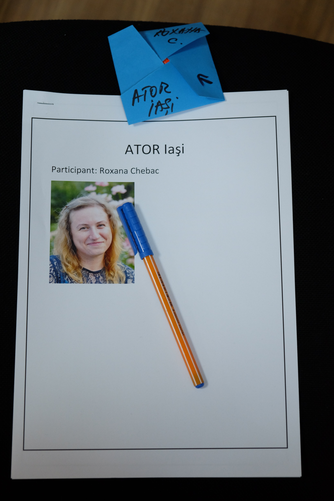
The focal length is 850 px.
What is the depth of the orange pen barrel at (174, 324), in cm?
64.0
